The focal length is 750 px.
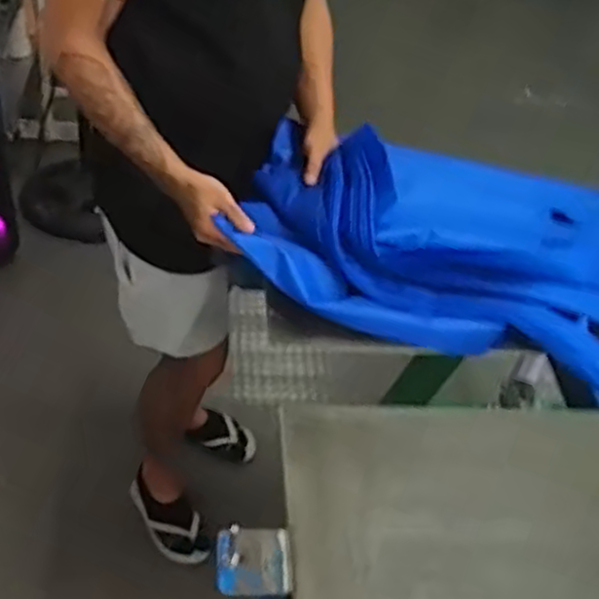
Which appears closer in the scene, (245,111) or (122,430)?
(245,111)

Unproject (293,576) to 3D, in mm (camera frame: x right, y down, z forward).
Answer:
(-6, 286, 768)

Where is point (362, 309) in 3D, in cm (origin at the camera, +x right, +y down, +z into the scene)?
(8.3, 1.3, 100.4)

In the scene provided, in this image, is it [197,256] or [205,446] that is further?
[205,446]

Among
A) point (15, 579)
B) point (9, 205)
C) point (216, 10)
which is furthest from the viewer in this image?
point (9, 205)

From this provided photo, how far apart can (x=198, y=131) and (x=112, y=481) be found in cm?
91.5

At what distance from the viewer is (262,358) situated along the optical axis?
2.013 metres

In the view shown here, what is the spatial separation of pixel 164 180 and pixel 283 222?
0.221 meters

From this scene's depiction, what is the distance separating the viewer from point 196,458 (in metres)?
1.774

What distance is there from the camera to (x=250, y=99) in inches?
42.78

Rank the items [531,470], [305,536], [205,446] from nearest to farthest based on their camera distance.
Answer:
[305,536] → [531,470] → [205,446]

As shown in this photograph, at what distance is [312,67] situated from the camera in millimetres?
1211

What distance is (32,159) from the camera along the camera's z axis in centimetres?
239.3

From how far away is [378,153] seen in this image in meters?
1.086

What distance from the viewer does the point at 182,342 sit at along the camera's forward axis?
127.2 centimetres

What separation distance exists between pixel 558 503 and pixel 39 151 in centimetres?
201.8

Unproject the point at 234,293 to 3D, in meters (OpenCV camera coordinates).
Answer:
(-0.190, -0.016, 2.174)

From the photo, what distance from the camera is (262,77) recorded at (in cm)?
108.5

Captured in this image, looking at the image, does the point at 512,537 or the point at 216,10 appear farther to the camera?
the point at 216,10

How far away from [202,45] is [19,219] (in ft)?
4.157

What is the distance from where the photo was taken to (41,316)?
2.189 metres

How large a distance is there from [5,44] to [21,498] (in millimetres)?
1403

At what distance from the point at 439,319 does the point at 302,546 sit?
364mm
